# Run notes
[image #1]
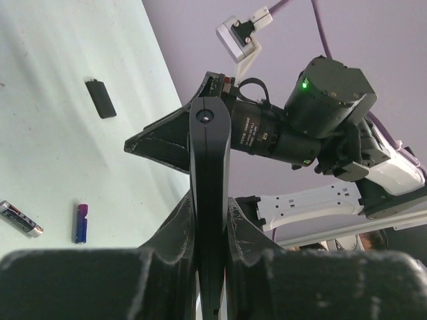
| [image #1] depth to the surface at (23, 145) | 10.0in |
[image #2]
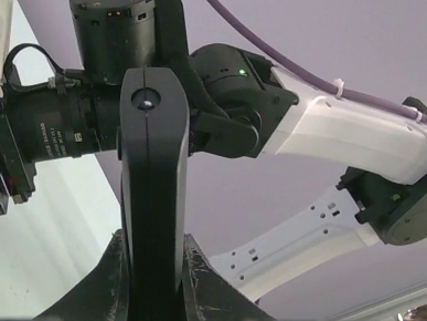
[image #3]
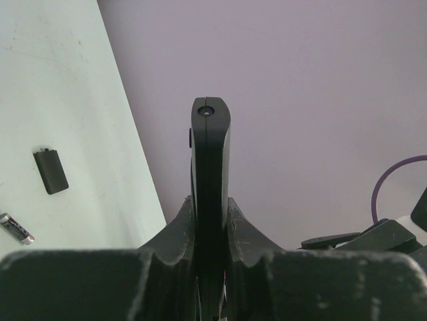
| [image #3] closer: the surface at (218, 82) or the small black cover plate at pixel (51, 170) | the small black cover plate at pixel (51, 170) |
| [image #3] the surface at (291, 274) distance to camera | 1.4in |
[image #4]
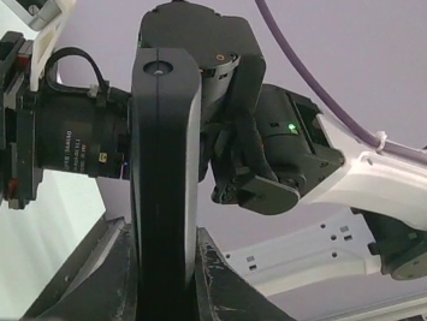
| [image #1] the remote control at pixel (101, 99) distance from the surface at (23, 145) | 6.3in |
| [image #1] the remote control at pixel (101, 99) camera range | 15.4in |
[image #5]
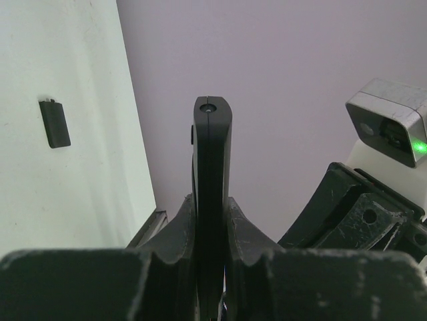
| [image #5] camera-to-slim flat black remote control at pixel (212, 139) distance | 3.2in |
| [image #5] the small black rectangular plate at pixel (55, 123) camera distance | 12.6in |
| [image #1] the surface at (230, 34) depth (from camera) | 10.3in |
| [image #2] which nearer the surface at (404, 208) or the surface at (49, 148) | the surface at (49, 148) |
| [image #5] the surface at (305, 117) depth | 29.8in |
